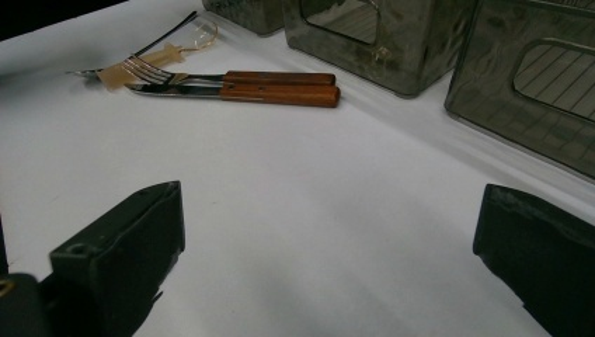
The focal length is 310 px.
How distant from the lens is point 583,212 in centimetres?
14.8

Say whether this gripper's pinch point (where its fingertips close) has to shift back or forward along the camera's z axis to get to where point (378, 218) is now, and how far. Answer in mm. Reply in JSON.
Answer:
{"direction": "forward", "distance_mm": 49}

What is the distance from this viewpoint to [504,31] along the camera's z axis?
154 millimetres

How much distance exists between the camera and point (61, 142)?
24.6 cm

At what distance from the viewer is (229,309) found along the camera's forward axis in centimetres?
13.9

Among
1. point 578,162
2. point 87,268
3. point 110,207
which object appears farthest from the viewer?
point 110,207

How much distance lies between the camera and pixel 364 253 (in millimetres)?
149

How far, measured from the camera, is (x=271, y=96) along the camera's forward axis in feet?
0.779

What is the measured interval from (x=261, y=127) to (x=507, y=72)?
15.4 cm

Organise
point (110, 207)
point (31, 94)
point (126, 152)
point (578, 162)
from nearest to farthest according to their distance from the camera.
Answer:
point (578, 162), point (110, 207), point (126, 152), point (31, 94)

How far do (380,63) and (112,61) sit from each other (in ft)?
0.964

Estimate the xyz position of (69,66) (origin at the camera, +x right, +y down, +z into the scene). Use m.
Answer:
(-0.258, -0.116, 0.344)

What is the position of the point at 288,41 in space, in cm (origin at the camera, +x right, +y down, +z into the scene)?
(-0.8, -12.5, 30.0)

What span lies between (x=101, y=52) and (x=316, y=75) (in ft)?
0.919

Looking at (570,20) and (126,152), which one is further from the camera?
(126,152)

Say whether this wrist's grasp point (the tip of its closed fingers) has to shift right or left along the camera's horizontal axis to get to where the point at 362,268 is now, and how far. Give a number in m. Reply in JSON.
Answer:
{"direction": "right", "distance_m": 0.022}

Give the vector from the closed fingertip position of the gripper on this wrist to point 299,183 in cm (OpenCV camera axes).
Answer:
(-0.7, 0.2, 7.2)

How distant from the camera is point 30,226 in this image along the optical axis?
0.189 meters

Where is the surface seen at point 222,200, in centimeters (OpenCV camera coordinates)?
(-4.5, 1.9, 18.4)

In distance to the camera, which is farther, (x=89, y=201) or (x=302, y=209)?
(x=89, y=201)

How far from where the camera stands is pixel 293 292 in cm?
14.1

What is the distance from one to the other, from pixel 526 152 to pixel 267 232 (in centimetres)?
15.7

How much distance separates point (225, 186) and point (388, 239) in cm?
10.1

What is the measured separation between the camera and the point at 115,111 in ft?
0.874

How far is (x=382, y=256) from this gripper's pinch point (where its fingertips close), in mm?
59

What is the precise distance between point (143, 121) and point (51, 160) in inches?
2.86

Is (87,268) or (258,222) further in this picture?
(258,222)
